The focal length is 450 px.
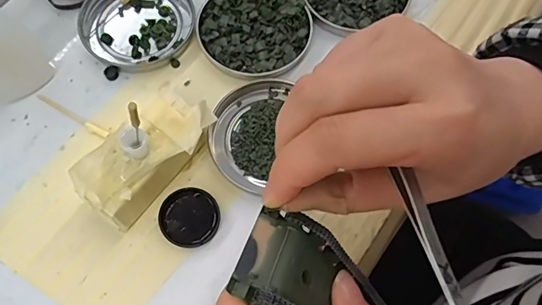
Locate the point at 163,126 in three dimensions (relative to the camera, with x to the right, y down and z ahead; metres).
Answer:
(-0.062, -0.015, 0.260)

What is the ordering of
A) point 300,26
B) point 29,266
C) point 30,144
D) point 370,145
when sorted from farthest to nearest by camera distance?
point 300,26 → point 30,144 → point 29,266 → point 370,145

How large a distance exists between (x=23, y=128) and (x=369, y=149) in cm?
24.2

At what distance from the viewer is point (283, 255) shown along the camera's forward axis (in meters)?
0.177

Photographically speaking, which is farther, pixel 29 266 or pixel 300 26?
pixel 300 26

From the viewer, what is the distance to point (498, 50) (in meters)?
0.251

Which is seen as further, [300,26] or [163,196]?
[300,26]

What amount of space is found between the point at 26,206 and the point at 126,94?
0.315 feet

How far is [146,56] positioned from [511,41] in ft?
0.738

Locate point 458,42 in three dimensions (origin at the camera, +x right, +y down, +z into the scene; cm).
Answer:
(14.3, -8.3, 35.4)

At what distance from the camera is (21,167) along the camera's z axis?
284 millimetres

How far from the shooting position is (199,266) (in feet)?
0.867

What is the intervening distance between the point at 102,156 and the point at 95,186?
0.020m

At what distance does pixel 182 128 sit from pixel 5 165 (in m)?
0.124

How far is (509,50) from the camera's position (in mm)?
247

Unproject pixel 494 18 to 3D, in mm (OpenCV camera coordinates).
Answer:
(171, -102, 357)

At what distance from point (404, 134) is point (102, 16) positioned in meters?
0.256

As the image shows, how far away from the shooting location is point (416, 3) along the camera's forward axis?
0.351 meters

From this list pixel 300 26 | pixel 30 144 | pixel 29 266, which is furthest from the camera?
pixel 300 26

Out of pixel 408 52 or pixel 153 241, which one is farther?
pixel 153 241

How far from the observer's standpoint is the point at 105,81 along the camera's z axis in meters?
0.309

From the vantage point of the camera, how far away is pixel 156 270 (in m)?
0.263

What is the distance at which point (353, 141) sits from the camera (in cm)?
15.6
